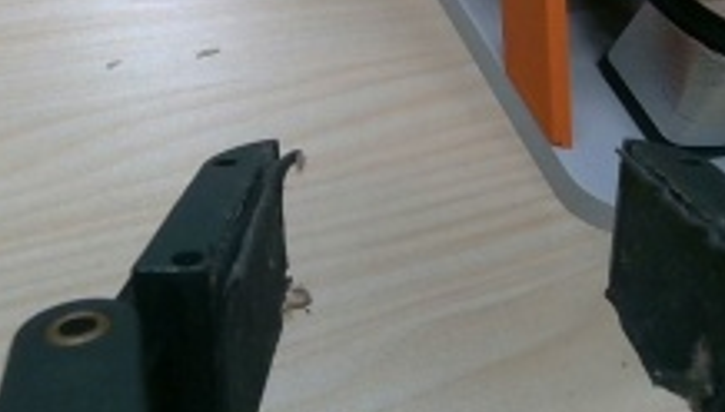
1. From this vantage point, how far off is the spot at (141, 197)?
about 221 millimeters
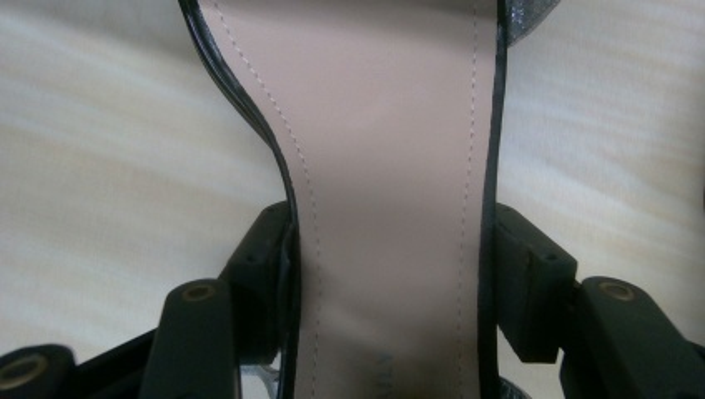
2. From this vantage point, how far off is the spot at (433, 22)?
about 77 millimeters
